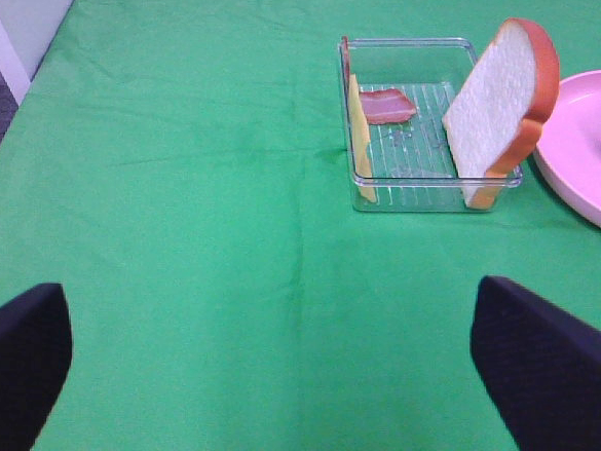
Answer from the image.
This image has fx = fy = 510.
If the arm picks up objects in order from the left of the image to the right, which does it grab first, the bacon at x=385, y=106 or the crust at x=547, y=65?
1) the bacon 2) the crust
1) the bacon
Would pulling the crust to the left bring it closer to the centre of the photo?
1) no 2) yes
2) yes
